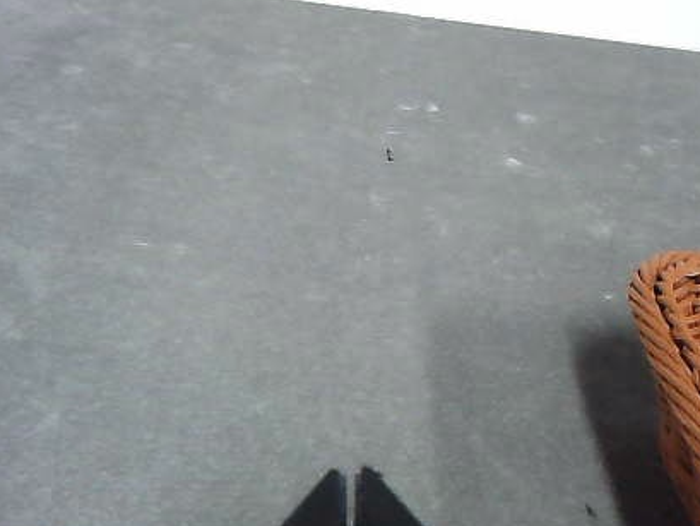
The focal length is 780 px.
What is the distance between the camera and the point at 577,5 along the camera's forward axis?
71.7 cm

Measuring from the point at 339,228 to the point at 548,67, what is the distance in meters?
0.331

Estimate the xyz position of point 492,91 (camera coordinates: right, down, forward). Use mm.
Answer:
(107, -129, 592)

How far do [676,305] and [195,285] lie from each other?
0.202m

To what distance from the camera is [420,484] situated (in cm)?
27.2

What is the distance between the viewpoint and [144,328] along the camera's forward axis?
324 millimetres

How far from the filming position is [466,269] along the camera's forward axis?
0.389m

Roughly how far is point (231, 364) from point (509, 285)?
14.7cm

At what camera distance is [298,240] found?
39.3cm

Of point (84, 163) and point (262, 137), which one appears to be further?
point (262, 137)

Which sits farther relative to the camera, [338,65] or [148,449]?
[338,65]

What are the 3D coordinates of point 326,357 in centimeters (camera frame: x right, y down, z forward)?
(-1.0, 3.9, 32.2)

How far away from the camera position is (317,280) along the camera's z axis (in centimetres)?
36.8

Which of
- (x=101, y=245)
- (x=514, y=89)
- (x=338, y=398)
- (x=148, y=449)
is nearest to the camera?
(x=148, y=449)

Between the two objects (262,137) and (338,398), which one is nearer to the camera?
(338,398)

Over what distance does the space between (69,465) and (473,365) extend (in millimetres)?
163

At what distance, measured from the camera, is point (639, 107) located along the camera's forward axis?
1.972 feet

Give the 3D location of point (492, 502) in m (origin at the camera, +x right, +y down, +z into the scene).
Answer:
(0.050, 0.084, 0.268)

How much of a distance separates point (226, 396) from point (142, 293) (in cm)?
7.4

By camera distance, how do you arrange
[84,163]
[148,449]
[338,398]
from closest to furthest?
[148,449] → [338,398] → [84,163]

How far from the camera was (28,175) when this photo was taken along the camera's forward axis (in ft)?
1.356

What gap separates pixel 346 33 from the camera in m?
0.667

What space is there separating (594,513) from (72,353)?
205 mm
